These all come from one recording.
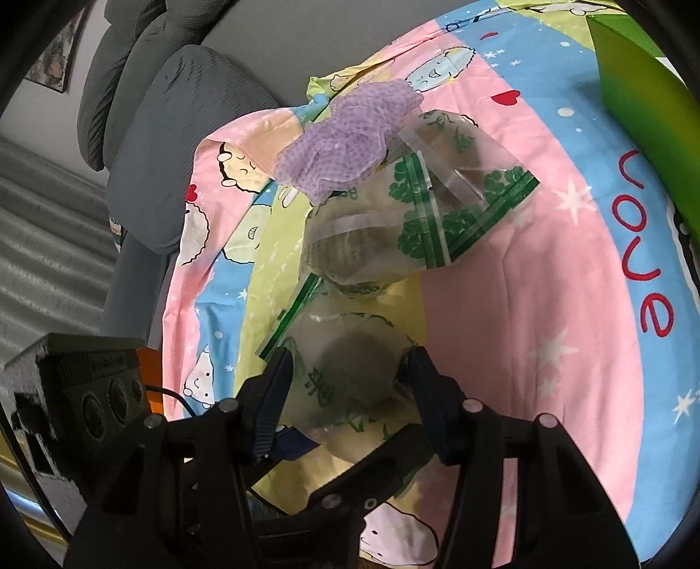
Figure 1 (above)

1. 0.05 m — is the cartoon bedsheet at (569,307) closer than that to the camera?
No.
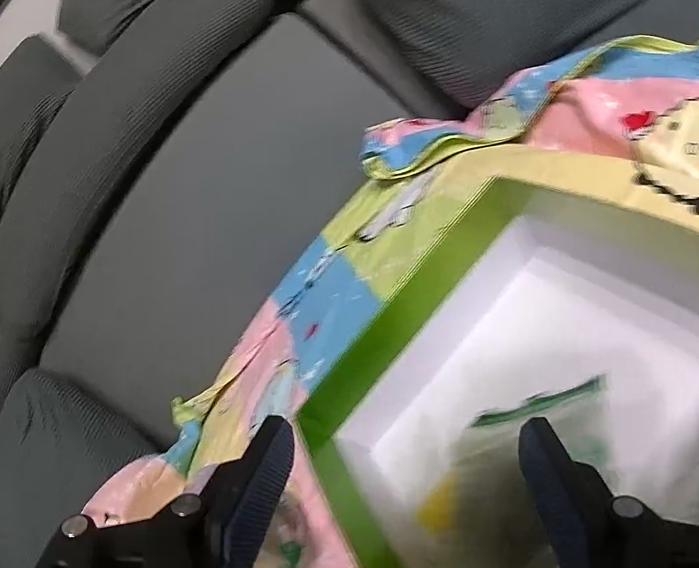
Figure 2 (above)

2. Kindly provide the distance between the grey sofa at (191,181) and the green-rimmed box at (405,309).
About 0.457 m.
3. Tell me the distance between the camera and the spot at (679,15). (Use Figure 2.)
About 0.306 m.
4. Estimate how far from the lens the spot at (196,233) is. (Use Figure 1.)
About 0.346 m.
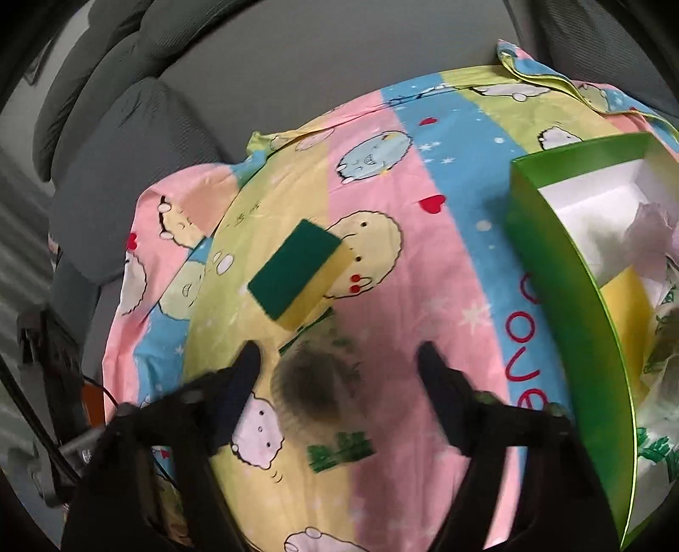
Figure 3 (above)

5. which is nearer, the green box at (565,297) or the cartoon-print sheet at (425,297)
The green box.
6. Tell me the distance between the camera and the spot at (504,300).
About 0.153 m.
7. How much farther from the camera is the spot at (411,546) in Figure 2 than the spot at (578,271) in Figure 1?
0.081 m.
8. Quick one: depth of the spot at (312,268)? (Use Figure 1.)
About 0.141 m.
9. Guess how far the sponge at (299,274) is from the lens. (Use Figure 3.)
About 0.214 m.
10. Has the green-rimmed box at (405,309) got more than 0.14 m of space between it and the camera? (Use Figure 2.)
Yes.
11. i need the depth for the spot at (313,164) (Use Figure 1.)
About 0.165 m.
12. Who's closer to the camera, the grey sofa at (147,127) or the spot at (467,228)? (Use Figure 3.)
The spot at (467,228).
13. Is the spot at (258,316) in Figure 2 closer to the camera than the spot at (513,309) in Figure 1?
No.
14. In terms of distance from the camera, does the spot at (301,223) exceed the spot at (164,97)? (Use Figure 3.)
No.
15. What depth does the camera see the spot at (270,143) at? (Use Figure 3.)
About 0.447 m.
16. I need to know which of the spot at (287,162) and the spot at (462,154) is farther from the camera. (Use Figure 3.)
The spot at (287,162).
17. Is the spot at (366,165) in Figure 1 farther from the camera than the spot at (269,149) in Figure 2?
No.
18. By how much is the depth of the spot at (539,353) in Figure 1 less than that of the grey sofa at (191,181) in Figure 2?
0.475 m.
